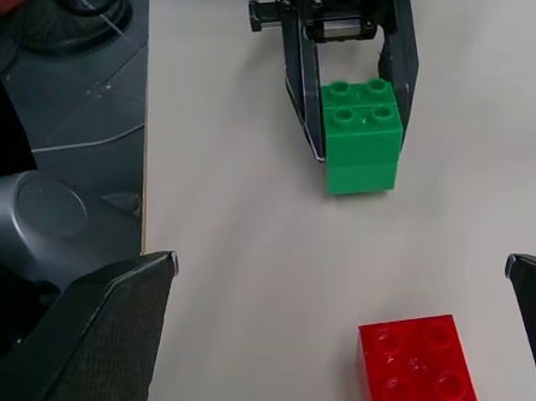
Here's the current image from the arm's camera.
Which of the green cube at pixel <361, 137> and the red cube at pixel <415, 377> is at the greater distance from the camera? the green cube
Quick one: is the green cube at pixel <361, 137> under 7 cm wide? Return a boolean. true
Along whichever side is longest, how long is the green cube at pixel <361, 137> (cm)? 4.6 cm
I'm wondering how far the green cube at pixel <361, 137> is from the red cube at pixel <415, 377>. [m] 0.093 m
